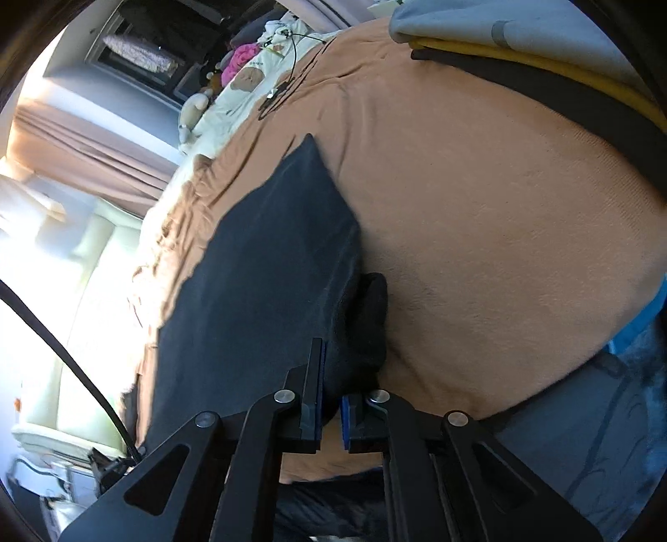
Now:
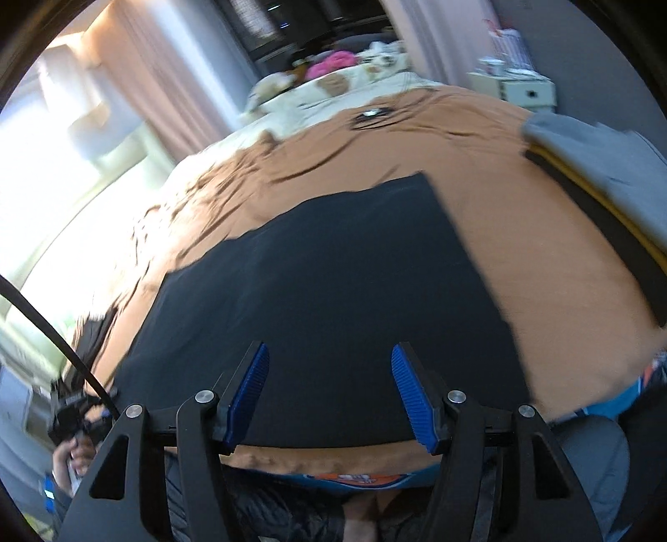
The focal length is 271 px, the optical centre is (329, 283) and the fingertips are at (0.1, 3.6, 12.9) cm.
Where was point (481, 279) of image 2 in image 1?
[361, 237]
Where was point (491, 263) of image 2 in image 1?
[379, 209]
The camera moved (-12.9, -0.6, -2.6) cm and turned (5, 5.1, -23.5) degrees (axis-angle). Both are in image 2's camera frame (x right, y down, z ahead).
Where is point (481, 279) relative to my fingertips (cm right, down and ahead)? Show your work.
Match in image 1: (361, 237)
Lens distortion: too large to triangulate
Depth by eye ≈ 22.4 cm
Right of the camera ≈ 14.2 cm
Down from the camera ≈ -0.4 cm
From the fingertips = (right, down, depth) - fingertips = (14.2, -0.4, 22.4) - (0.1, 3.6, 12.9) = (14.1, -4.0, 9.5) cm
Between the fingers? no
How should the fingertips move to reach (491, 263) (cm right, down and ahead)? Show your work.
Match in image 1: (379, 209)
Lens distortion: too large to triangulate
Depth by eye ≈ 23.1 cm
Right of the camera ≈ 15.9 cm
Down from the camera ≈ -2.0 cm
From the fingertips = (right, down, depth) - fingertips = (15.9, -2.0, 23.1) - (0.1, 3.6, 12.9) = (15.8, -5.6, 10.2) cm
Between the fingers? no
